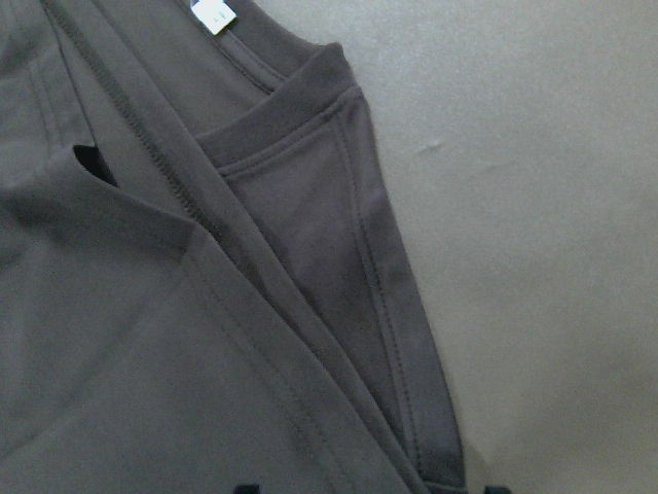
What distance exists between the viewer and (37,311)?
21.2 cm

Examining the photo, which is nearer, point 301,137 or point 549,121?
point 549,121

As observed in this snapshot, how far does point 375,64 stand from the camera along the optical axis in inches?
6.75

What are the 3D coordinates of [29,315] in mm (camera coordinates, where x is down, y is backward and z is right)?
(32, -213, -135)

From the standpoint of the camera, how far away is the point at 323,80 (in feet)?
0.58

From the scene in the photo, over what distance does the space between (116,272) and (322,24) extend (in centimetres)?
13.0

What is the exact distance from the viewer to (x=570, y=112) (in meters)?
0.15

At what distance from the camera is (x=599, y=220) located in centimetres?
14.2

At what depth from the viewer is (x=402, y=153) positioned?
0.17m

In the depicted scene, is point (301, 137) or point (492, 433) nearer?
point (492, 433)

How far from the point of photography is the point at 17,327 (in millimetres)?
215

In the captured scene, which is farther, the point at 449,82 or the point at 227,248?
the point at 227,248

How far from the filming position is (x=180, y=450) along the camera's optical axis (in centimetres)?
18.1

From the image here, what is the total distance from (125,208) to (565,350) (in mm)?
169

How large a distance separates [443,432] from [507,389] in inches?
0.95

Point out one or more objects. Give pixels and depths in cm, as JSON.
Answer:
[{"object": "collar", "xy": [307, 114], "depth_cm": 17.8}]

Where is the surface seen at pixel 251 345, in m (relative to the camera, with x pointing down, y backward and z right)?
(0.037, -0.176, -0.029)

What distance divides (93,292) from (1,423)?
0.248 feet
